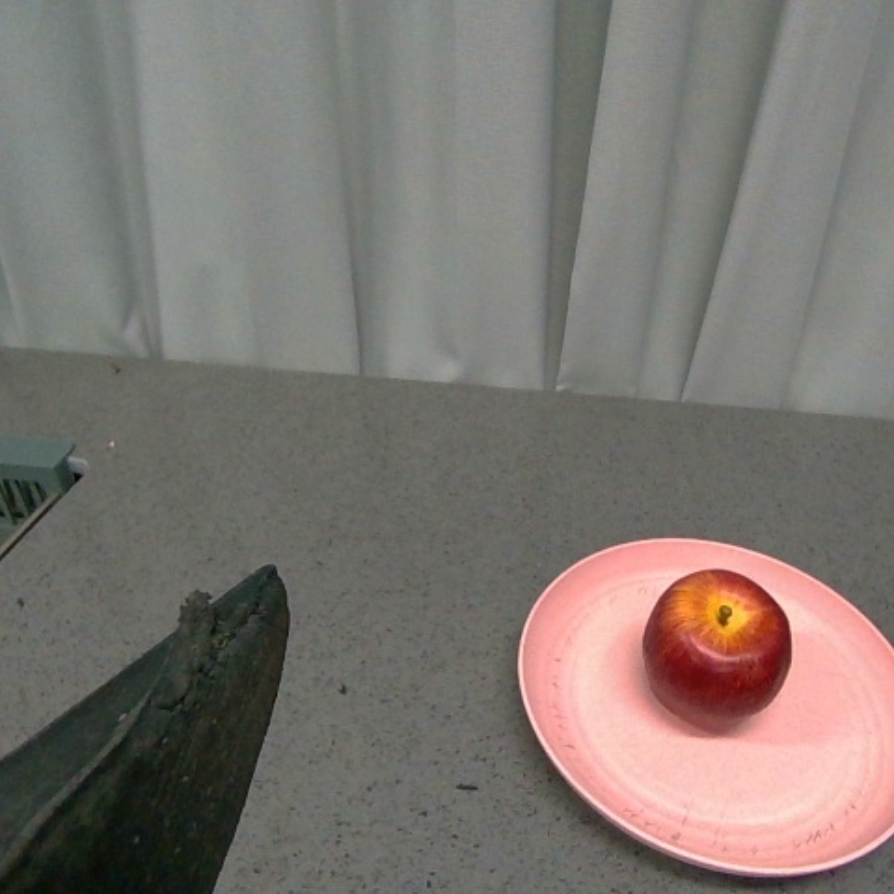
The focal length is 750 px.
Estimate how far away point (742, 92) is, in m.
0.598
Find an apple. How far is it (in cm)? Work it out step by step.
Position in the image: (716, 634)
Edge pixels: (682, 718), (751, 580)
Span in the image = √((751 − 682)² + (718 − 580)²) = 154 px
Physical span ≈ 8.4 cm
Distance = focal length × physical span / span in the image = 750 × 8.4 / 154 = 40.9 cm
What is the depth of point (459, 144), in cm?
62.8
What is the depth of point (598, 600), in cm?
48.3
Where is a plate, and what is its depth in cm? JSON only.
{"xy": [803, 790], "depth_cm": 38.7}
